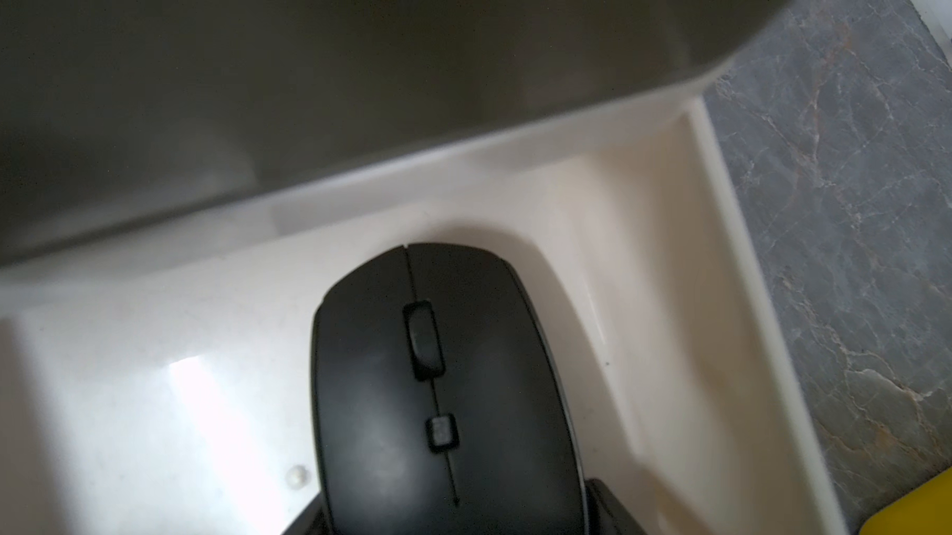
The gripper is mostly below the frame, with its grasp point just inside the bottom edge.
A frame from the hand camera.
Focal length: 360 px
The planar move that aligns the end effector with the slim black oblong mouse at column 445, row 437 is 0.3 cm left and 3.0 cm up.
The camera sees the slim black oblong mouse at column 445, row 437 at a depth of 7.7 cm.
